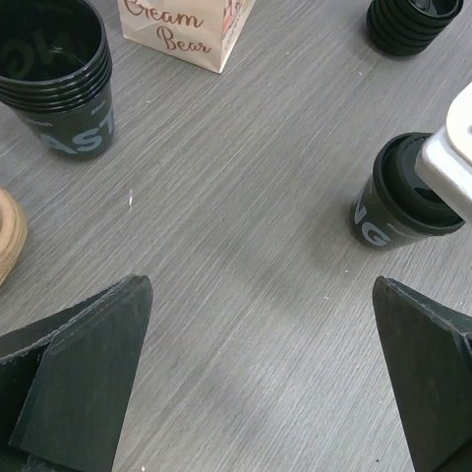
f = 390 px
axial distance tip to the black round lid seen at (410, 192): 12.7cm
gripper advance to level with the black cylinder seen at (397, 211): 12.2cm
